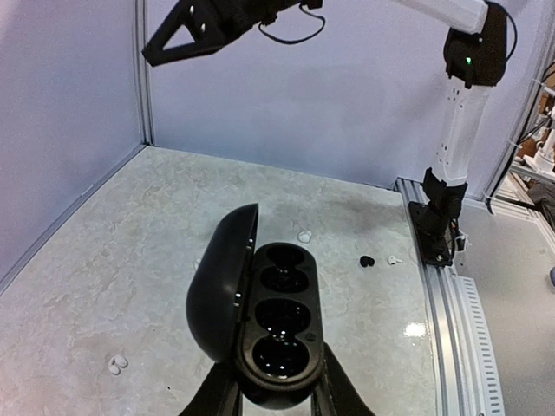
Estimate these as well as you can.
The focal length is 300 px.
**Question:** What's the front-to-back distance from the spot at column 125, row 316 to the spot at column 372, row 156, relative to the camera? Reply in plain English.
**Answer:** The camera's distance to the spot at column 372, row 156 is greater than its distance to the spot at column 125, row 316 by 14.6 inches.

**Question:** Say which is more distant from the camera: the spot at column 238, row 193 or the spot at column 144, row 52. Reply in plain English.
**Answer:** Of the spot at column 238, row 193 and the spot at column 144, row 52, the more remote from the camera is the spot at column 238, row 193.

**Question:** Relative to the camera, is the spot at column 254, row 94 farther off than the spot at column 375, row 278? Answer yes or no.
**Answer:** Yes

